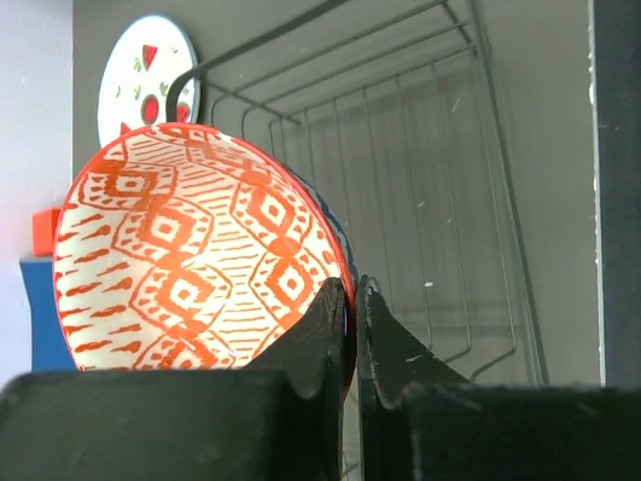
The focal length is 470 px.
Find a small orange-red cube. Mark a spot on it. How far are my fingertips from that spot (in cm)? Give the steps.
Where the fingertips would meet: pixel (352, 290), depth: about 14.9 cm
Small orange-red cube: pixel (46, 219), depth: about 61.7 cm
Forward = object depth - fingertip depth = 61.7 - 14.9 = 46.8 cm
Right of the fingertips: about -40.1 cm
Down from the fingertips: about -3.2 cm
Total distance = sqrt(forward^2 + right^2 + down^2) = sqrt(46.8^2 + (-40.1)^2 + (-3.2)^2) = 61.7 cm
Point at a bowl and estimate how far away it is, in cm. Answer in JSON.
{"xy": [196, 249], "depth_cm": 19.5}
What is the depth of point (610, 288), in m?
0.291
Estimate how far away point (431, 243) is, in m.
0.360
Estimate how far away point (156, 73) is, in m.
0.562
